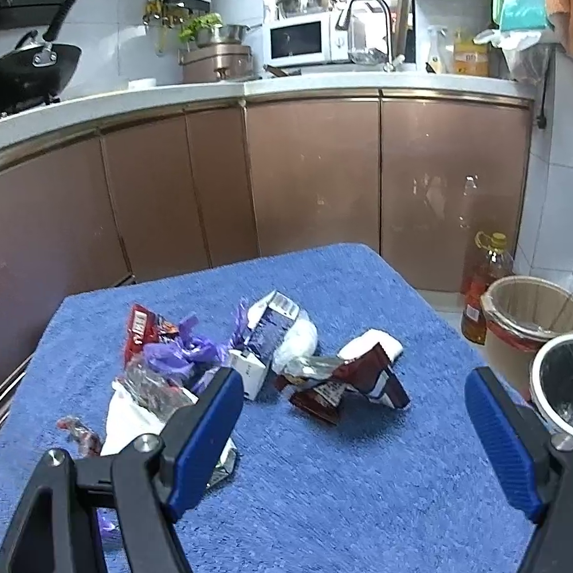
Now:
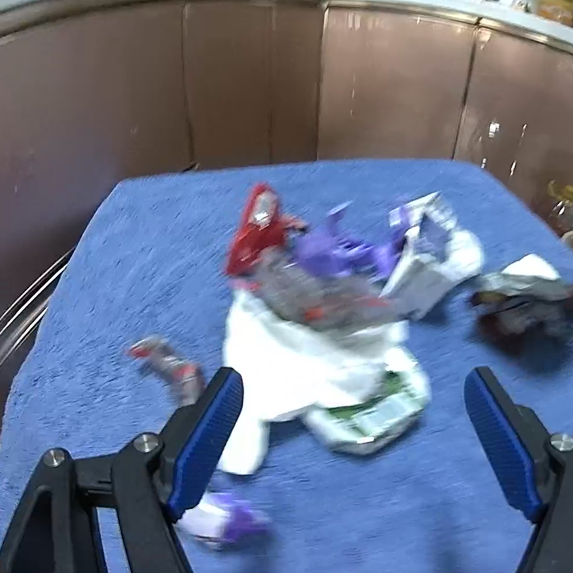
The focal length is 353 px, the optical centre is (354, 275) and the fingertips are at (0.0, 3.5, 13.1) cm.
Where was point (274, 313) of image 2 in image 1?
[136, 400]
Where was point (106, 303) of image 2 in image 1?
[51, 393]
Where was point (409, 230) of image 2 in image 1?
[246, 327]
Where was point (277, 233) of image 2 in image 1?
[152, 340]
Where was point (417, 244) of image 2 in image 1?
[248, 339]
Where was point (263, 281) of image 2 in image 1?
[129, 378]
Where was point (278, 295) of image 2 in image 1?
[136, 388]
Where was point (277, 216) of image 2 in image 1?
[149, 327]
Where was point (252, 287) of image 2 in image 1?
[124, 383]
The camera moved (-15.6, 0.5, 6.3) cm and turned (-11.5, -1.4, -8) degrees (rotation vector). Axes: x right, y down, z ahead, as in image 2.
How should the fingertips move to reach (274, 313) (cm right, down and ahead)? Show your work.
In image 1: (136, 400)
Lens distortion: too large to triangulate
Depth by eye ≈ 22.4 cm
Right of the camera = (x - centre x) · depth / focal length = (274 - 354) · 22.4 / 353 = -5.1 cm
Down from the camera = (y - centre y) · depth / focal length = (313 - 275) · 22.4 / 353 = 2.4 cm
Offset = (right, down, depth) - fingertips = (-5.1, 2.4, 22.4) - (0.0, 3.5, 13.1) = (-5.1, -1.1, 9.3) cm
Between the fingers? no
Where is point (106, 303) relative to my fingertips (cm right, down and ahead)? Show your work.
In image 1: (51, 393)
Lens distortion: too large to triangulate
Depth by eye ≈ 26.0 cm
Right of the camera ≈ -22.4 cm
Down from the camera ≈ 2.5 cm
Offset = (right, down, depth) - fingertips = (-22.4, 2.5, 26.0) - (0.0, 3.5, 13.1) = (-22.4, -1.0, 12.9) cm
Between the fingers? no
